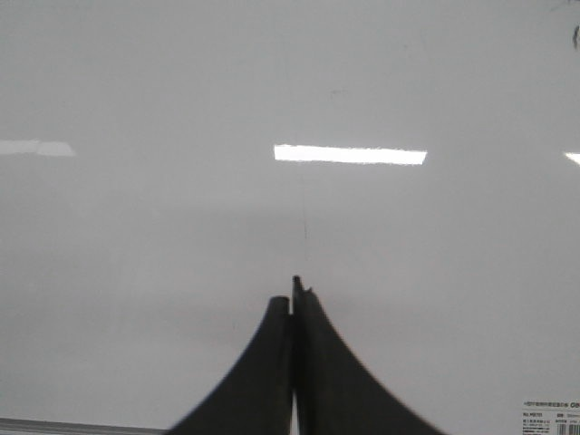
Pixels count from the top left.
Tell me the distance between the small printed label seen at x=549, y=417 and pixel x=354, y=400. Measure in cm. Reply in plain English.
The 3D distance between the small printed label seen at x=549, y=417 and pixel x=354, y=400 comes to 29.8 cm.
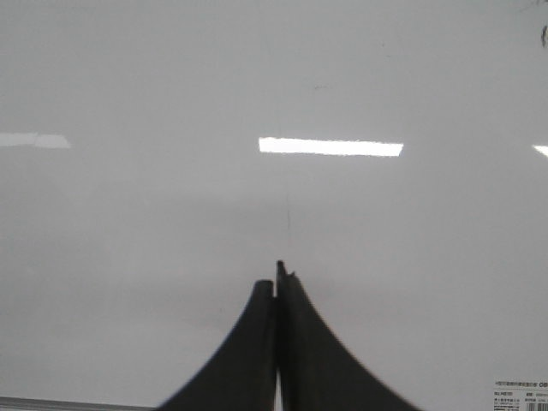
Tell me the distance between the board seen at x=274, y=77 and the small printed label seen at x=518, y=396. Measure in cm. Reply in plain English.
The 3D distance between the board seen at x=274, y=77 and the small printed label seen at x=518, y=396 comes to 28.2 cm.
